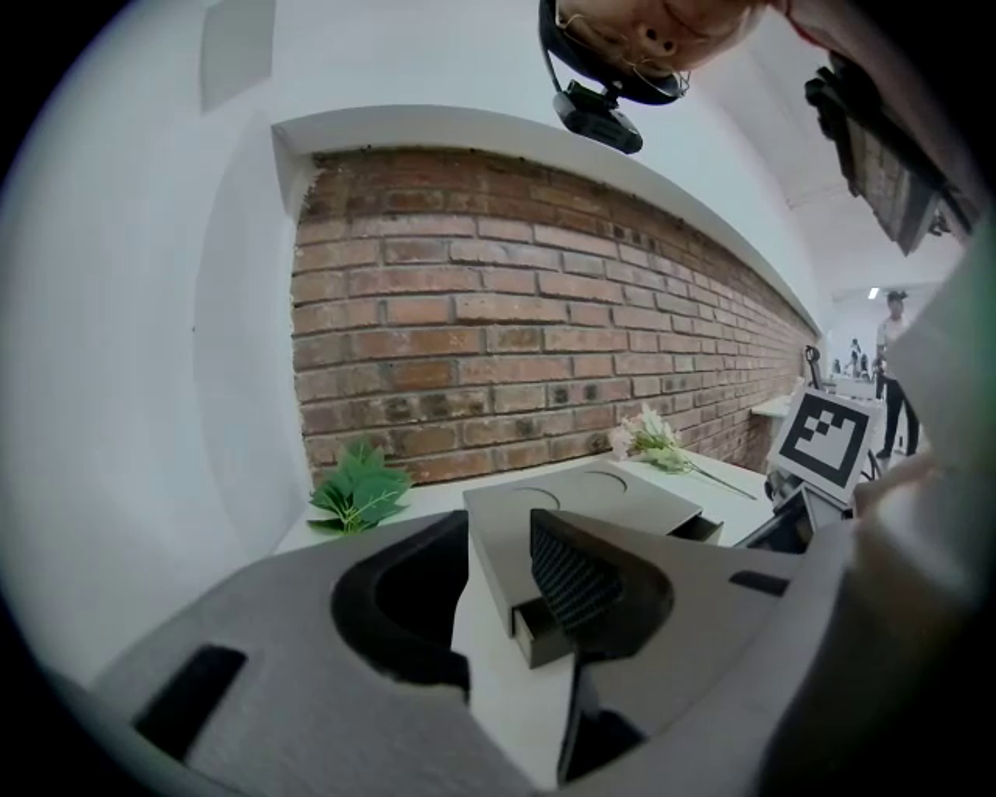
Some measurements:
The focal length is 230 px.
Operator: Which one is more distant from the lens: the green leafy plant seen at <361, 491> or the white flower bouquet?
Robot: the white flower bouquet
